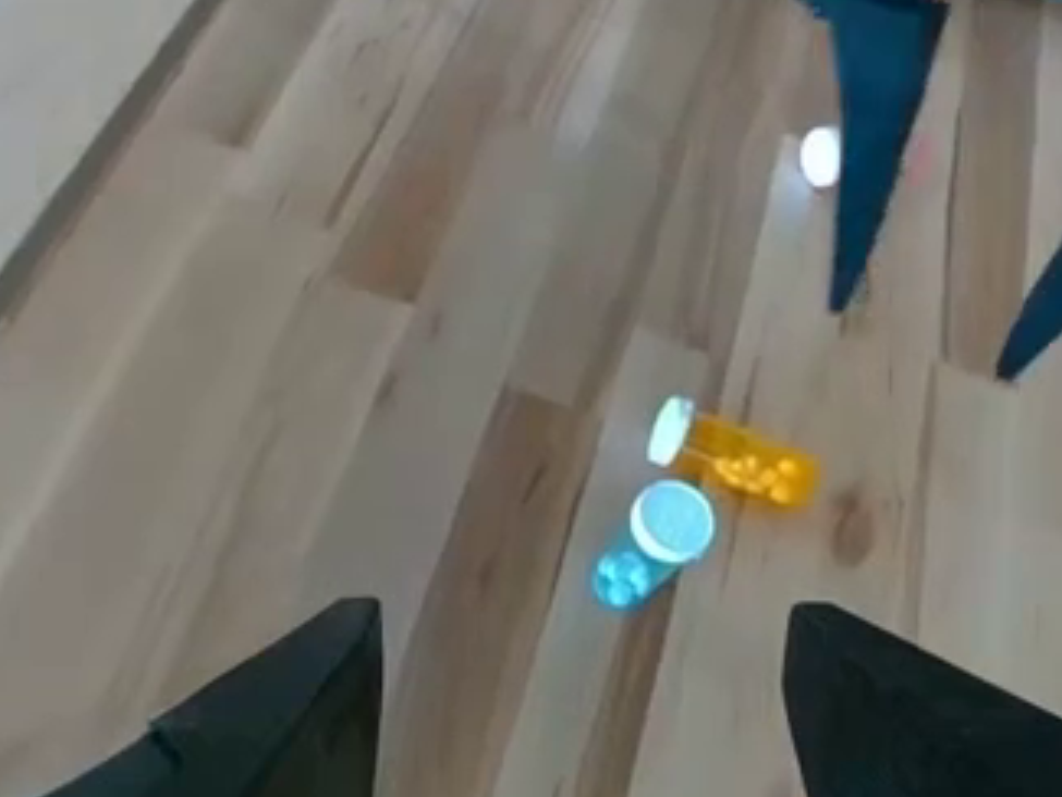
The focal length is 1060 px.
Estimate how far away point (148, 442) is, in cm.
38.7
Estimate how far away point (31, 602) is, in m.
0.35
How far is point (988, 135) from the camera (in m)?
0.56
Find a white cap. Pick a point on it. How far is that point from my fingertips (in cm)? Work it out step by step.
Where the fingertips would meet: at (605, 654), depth ≈ 11.0 cm
White cap: at (671, 511), depth ≈ 34.8 cm
Forward = object depth - fingertip depth = 34.8 - 11.0 = 23.8 cm
Right of the fingertips ≈ 4.4 cm
Down from the fingertips ≈ -0.5 cm
Straight-line distance = √(forward² + right² + down²) = √(23.8² + 4.4² + (-0.5)²) = 24.2 cm
